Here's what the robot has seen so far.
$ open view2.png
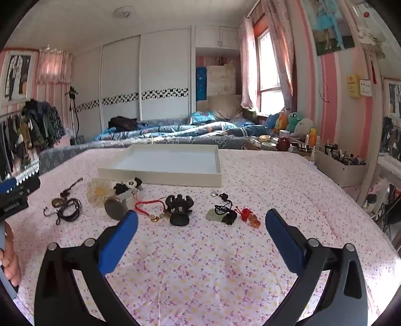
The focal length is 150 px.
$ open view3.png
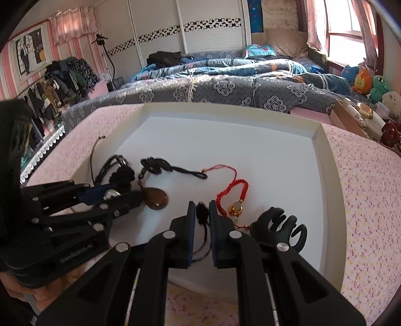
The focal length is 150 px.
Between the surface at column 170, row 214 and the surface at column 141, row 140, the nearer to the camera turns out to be the surface at column 170, row 214.
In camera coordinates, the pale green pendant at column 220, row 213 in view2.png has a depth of 25.0 cm.
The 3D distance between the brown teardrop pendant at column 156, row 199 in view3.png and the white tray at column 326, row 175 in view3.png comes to 20.5 cm.
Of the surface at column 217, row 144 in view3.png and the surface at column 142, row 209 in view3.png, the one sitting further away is the surface at column 217, row 144 in view3.png.
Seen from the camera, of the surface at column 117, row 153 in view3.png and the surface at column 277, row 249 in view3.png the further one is the surface at column 117, row 153 in view3.png.
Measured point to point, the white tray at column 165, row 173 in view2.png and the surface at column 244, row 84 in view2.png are 225.6 cm apart.
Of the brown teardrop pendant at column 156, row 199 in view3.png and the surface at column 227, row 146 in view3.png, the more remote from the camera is the surface at column 227, row 146 in view3.png.
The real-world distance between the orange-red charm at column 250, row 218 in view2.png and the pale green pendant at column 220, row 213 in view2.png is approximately 5.3 cm.
